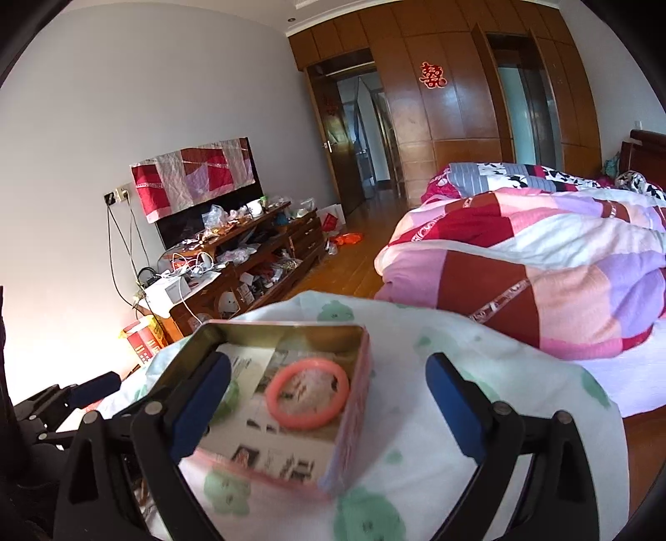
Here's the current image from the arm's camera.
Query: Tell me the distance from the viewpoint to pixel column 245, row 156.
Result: 1.624 metres
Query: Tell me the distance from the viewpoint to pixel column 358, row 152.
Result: 3.484 metres
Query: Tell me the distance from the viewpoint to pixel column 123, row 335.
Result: 1.018 metres
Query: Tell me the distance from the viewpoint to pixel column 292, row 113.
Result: 2.236 metres
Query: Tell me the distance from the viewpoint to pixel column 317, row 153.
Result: 2.645 metres
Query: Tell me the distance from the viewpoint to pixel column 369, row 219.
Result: 2.801 metres
